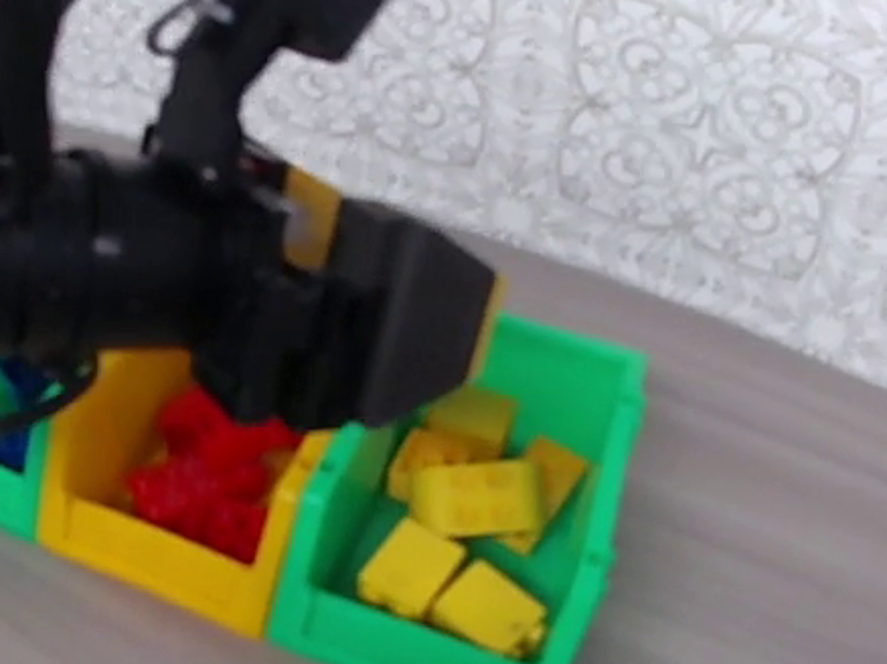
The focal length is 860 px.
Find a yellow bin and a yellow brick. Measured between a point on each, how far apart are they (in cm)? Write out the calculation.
Yellow bin: at (104, 434), depth ≈ 39.9 cm
Yellow brick: at (414, 567), depth ≈ 36.1 cm
Difference across the image ≈ 15.5 cm
Depth difference = 39.9 - 36.1 = 3.8 cm
Straight-line distance = sqrt(difference across the image^2 + depth difference^2) = sqrt(15.5^2 + 3.8^2) = 16.0 cm
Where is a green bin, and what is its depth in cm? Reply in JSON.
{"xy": [576, 387], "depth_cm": 40.6}
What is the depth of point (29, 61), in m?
0.155
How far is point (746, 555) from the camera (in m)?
0.399
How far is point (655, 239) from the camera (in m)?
0.549
